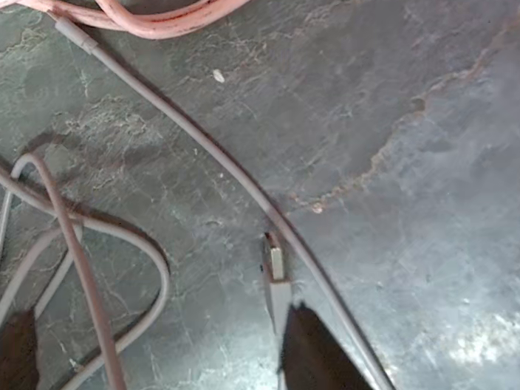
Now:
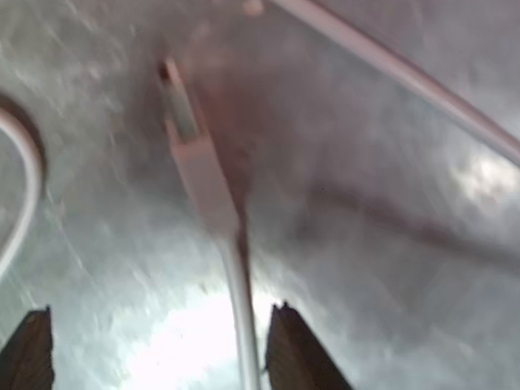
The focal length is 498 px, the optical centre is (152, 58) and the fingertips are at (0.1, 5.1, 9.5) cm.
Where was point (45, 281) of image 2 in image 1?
[162, 340]
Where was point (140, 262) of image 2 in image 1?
[225, 342]
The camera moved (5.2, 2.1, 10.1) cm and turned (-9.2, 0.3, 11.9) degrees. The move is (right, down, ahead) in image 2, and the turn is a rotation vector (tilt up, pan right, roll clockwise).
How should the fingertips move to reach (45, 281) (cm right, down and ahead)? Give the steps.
In image 1: (162, 340)
Lens distortion: small
Without the rotation = (162, 340) rotated by (9.2, -0.3, -11.9) degrees = (205, 236)
Disparity in x = 205 - 45 = 160 px
Pixels from centre = 205 - 152 = 53 px
Depth = (focal length * move right - pixels from centre * move ahead) / disparity = (498 * 5.2 - 53 * 10.1) / 160 = (2589.6 - 535.3) / 160 = 2054.3 / 160 = 12.8 cm
Right of the camera: about -2.8 cm
Down from the camera: about 5.4 cm
From the fingertips = (right, down, depth) - fingertips = (-2.8, 5.4, 12.8) - (0.1, 5.1, 9.5) = (-2.9, 0.3, 3.3) cm
Between the fingers? no
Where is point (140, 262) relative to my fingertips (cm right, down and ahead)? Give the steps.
In image 1: (225, 342)
Lens distortion: small
Without the rotation = (225, 342) rotated by (9.2, -0.3, -11.9) degrees = (262, 226)
Disparity in x = 262 - 140 = 122 px
Pixels from centre = 262 - 152 = 110 px
Depth = (focal length * move right - pixels from centre * move ahead) / disparity = (498 * 5.2 - 110 * 10.1) / 122 = (2589.6 - 1111) / 122 = 1478.6 / 122 = 12.1 cm
Right of the camera: about -0.3 cm
Down from the camera: about 4.6 cm
From the fingertips = (right, down, depth) - fingertips = (-0.3, 4.6, 12.1) - (0.1, 5.1, 9.5) = (-0.4, -0.5, 2.6) cm
Between the fingers? no
